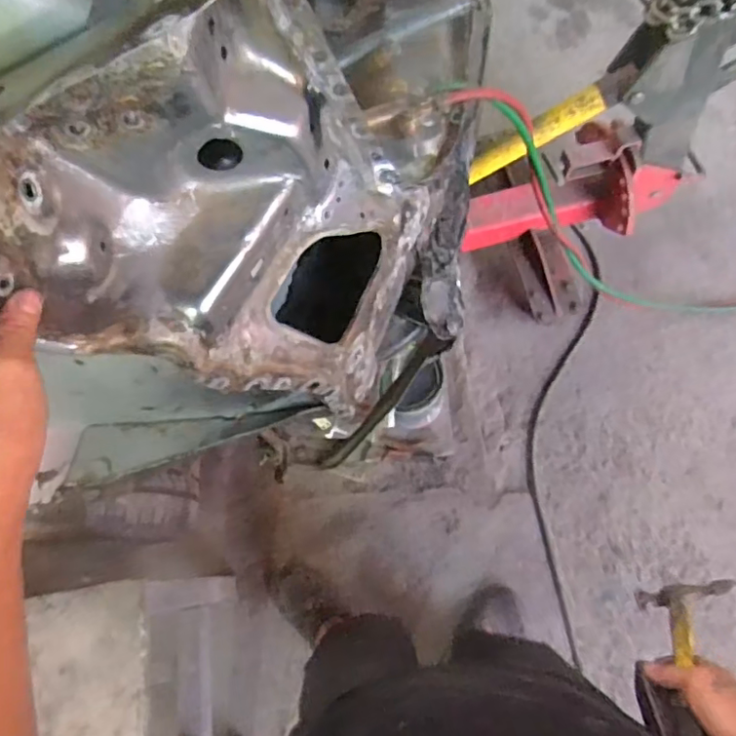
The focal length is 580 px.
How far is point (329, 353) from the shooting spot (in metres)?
0.606

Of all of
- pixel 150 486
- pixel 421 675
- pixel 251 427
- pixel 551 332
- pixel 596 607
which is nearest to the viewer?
pixel 421 675

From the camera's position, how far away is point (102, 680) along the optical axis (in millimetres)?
740

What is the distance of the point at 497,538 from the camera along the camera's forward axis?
1318 mm

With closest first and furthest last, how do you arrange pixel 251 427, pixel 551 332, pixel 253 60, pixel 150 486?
1. pixel 253 60
2. pixel 251 427
3. pixel 150 486
4. pixel 551 332

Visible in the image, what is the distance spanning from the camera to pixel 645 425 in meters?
1.364

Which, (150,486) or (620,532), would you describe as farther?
(620,532)

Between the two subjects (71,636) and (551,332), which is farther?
(551,332)

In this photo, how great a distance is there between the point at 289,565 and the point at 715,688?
0.979 meters

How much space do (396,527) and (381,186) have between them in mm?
960

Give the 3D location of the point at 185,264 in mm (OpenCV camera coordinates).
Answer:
(-144, -82, 444)

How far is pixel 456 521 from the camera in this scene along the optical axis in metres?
1.339

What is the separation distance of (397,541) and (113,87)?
1184 millimetres

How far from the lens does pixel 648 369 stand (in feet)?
4.570

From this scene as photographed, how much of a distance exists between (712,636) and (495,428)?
1.963 ft

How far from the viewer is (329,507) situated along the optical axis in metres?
1.402

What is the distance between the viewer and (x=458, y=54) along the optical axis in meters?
0.747

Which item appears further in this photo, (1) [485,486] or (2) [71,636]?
(1) [485,486]

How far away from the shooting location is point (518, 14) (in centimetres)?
178.2

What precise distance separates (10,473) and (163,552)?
4.055 feet

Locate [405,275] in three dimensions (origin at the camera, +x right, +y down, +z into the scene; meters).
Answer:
(0.045, -0.119, 0.728)

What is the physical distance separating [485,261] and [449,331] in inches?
29.14

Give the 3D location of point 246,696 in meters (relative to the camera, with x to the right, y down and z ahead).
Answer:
(-0.263, 0.695, 1.266)
